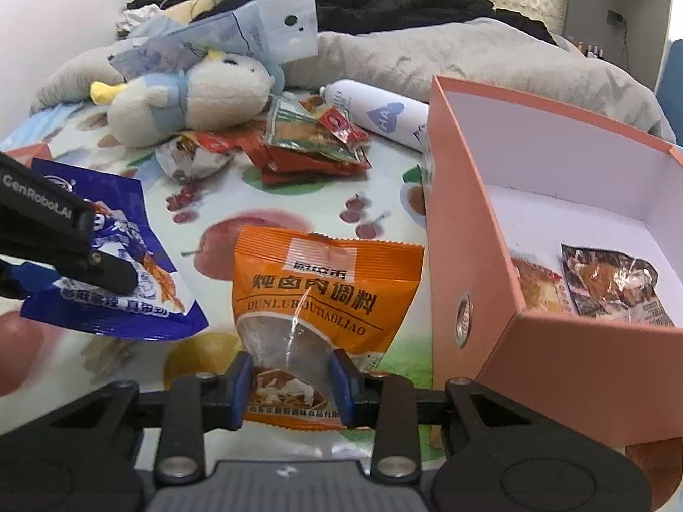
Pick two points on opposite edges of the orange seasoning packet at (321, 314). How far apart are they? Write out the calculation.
Physical size ≈ 8.3 cm
Edges: (308, 428), (331, 238)
Size in the image = sqrt((331 - 308)^2 + (428 - 238)^2) = 191 px
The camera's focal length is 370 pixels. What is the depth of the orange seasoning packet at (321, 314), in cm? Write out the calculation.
Distance from the camera = focal length * physical size / size in the image = 370 * 8.3 / 191 = 16.1 cm
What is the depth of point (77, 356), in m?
0.23
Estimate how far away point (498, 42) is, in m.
0.59
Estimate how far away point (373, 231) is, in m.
0.32
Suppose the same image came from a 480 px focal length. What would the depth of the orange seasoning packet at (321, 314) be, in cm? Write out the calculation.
Distance from the camera = focal length * physical size / size in the image = 480 * 8.3 / 191 = 20.9 cm
